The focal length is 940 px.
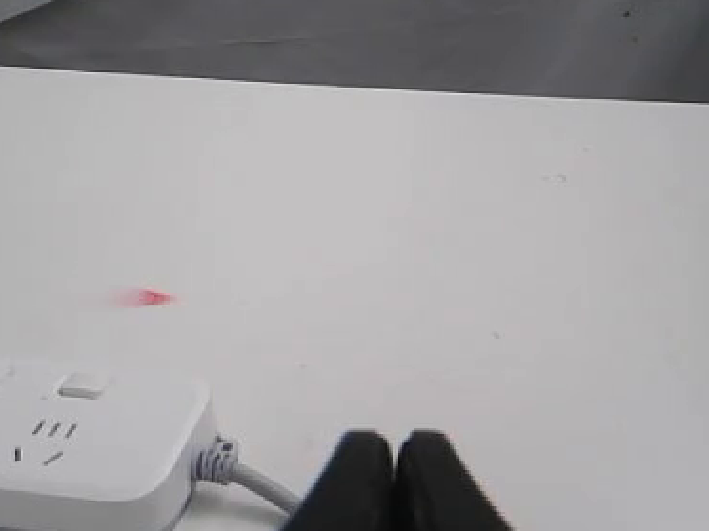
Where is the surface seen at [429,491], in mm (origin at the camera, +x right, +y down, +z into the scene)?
(8, 24, 97)

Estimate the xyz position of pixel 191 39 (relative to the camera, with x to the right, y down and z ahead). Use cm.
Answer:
(-21.3, -29.7, 125.0)

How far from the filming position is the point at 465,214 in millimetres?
539

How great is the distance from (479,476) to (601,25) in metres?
0.940

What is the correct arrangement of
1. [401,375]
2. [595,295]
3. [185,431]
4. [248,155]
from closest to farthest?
[185,431] → [401,375] → [595,295] → [248,155]

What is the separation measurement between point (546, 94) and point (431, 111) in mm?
618

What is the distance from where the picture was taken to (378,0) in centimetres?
119.5

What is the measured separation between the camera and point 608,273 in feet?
1.590

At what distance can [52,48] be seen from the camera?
1282 mm

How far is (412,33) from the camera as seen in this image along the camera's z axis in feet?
3.986

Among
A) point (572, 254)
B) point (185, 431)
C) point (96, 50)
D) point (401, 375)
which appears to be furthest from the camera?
point (96, 50)

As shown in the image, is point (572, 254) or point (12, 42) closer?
point (572, 254)

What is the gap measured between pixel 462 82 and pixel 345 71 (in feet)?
0.507

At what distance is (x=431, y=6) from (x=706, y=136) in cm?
63.8

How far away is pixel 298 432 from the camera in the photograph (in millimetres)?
388

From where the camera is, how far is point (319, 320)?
0.455 metres

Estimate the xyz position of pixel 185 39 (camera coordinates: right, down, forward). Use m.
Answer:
(-0.221, -0.298, 1.251)

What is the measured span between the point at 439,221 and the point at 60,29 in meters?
0.899

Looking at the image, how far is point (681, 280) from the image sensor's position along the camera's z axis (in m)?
0.476

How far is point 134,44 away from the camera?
4.149 feet

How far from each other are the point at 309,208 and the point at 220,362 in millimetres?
148

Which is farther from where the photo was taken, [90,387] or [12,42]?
[12,42]
